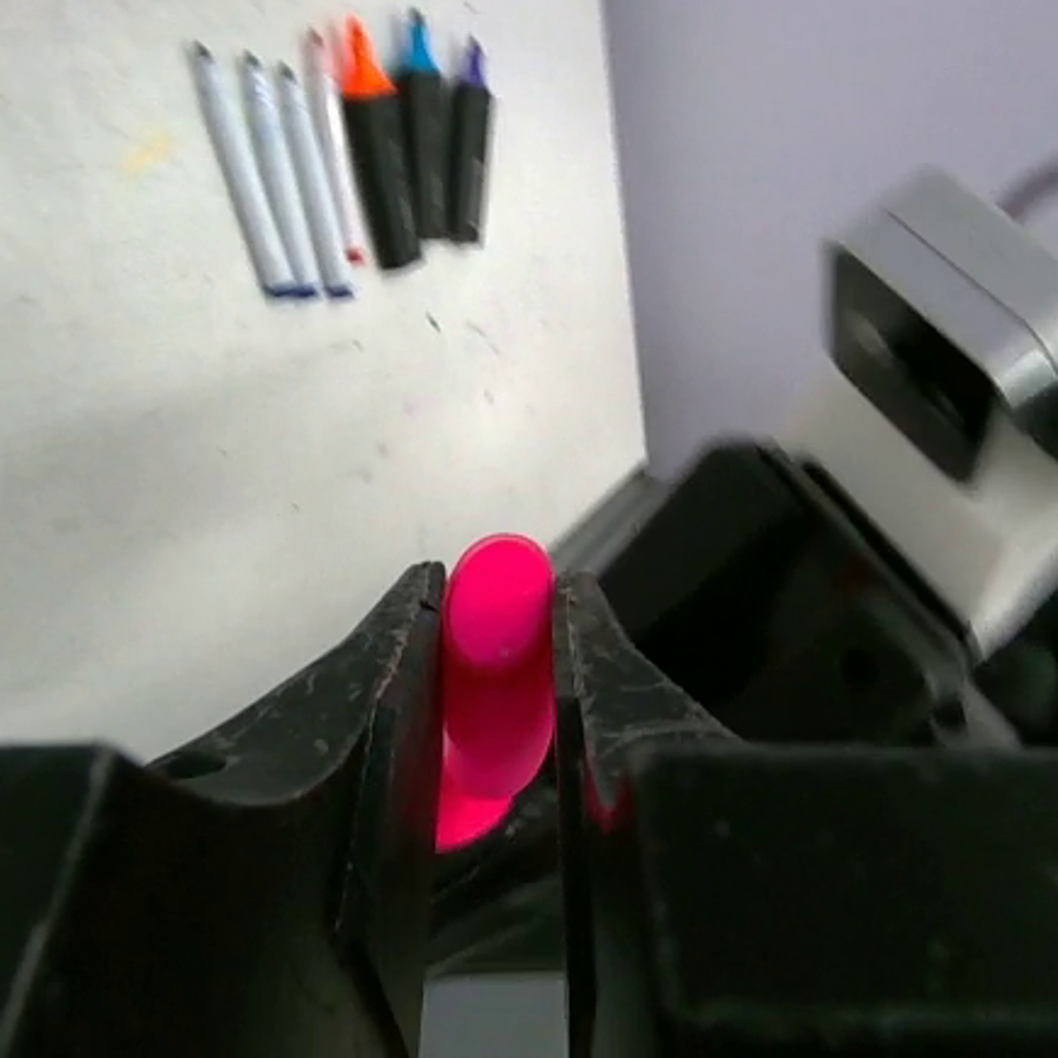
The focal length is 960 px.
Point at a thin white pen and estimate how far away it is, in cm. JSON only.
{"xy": [229, 139], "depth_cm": 32.7}
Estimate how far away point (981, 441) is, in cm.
16.1
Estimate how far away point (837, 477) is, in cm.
19.0
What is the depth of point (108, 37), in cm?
28.5
